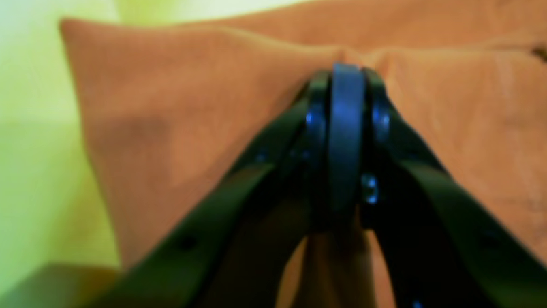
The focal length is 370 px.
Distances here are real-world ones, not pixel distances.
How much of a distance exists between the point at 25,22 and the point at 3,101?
2.2cm

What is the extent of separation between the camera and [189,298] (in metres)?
0.06

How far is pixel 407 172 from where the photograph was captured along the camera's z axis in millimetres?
78

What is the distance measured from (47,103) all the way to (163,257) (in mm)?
66

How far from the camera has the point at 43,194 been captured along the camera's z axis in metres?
0.10

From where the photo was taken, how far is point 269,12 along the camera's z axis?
0.13 meters

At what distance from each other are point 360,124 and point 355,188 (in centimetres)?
1.7

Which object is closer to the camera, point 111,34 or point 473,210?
point 473,210

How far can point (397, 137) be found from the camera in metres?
0.09

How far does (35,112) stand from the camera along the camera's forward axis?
106 millimetres

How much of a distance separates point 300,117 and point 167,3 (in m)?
0.06

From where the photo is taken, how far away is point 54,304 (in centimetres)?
9.8

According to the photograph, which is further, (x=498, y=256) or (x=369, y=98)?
(x=369, y=98)

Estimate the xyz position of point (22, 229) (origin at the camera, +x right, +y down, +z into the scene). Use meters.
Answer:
(-0.058, 0.017, 0.100)

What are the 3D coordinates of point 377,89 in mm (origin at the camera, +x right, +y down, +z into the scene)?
(29, -18, 99)

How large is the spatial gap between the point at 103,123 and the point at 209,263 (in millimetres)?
65

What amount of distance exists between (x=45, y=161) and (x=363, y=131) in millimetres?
81

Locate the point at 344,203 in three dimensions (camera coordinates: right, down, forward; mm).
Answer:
(19, 13, 99)

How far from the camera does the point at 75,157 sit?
107 mm

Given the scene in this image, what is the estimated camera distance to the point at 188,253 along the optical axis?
65 millimetres
